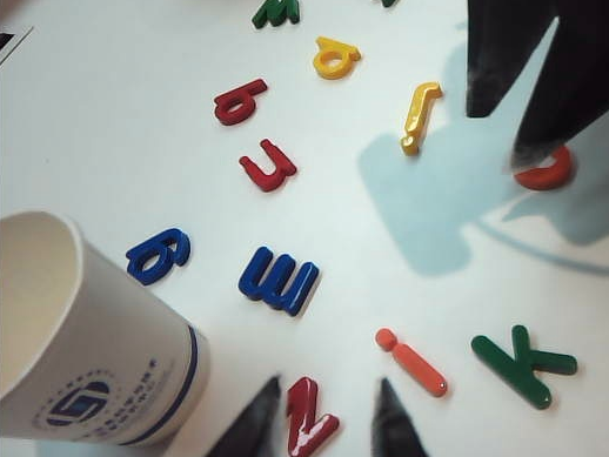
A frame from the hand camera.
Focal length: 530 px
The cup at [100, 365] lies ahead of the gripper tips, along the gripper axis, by 53 mm.
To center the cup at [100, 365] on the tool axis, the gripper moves 78 mm to the left and 50 mm down.
